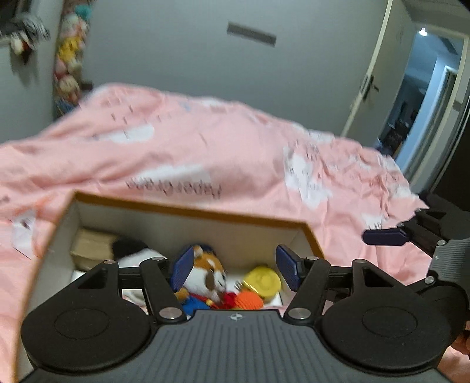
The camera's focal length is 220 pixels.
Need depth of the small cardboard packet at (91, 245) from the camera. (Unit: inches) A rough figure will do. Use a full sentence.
Relative to the camera, the small cardboard packet at (91, 245) sits at a depth of 8 in.

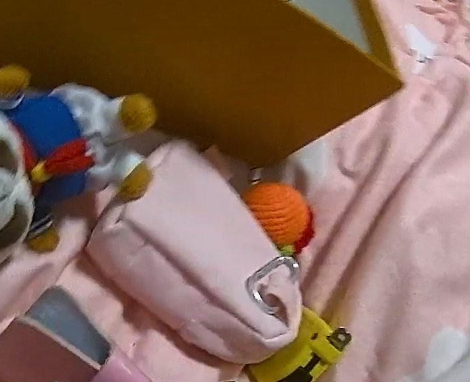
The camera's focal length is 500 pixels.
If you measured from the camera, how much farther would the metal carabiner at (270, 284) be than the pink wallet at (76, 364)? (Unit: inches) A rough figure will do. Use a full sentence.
With the pink wallet at (76, 364) set to zero depth, the metal carabiner at (270, 284) sits at 4 in.

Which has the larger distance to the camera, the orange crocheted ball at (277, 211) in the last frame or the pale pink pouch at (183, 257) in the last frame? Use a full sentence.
Out of the orange crocheted ball at (277, 211) in the last frame and the pale pink pouch at (183, 257) in the last frame, the one further from the camera is the orange crocheted ball.

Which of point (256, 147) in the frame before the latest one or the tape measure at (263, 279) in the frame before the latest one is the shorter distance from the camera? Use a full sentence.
Measured from the camera, the closer of point (256, 147) in the frame before the latest one and the tape measure at (263, 279) in the frame before the latest one is the tape measure at (263, 279) in the frame before the latest one.

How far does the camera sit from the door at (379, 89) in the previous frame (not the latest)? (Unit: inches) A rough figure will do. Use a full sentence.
From the lens, the door at (379, 89) in the previous frame (not the latest) is about 61 in away.

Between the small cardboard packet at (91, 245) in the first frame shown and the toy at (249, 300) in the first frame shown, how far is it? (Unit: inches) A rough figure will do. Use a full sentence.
The toy at (249, 300) in the first frame shown and the small cardboard packet at (91, 245) in the first frame shown are 8 in apart.

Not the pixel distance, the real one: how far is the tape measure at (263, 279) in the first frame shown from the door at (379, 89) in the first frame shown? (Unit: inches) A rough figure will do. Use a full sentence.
The Euclidean distance from the tape measure at (263, 279) in the first frame shown to the door at (379, 89) in the first frame shown measures 84 in.

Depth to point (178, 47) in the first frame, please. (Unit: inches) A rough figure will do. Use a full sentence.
The range from the camera to point (178, 47) in the first frame is 56 in.

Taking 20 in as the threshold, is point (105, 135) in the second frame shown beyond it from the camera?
no

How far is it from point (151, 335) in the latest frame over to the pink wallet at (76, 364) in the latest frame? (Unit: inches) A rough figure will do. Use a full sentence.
The real-world distance between point (151, 335) in the latest frame and the pink wallet at (76, 364) in the latest frame is approximately 3 in.

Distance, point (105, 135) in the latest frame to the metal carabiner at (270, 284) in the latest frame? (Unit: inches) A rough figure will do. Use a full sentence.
The segment joining point (105, 135) in the latest frame and the metal carabiner at (270, 284) in the latest frame has a length of 5 in.

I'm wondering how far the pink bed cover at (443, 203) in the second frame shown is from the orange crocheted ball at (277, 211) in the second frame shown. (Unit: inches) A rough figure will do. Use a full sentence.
The distance of the orange crocheted ball at (277, 211) in the second frame shown from the pink bed cover at (443, 203) in the second frame shown is about 5 in.

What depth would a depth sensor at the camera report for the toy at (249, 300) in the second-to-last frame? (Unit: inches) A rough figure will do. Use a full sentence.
The camera is separated from the toy at (249, 300) in the second-to-last frame by 10 in.

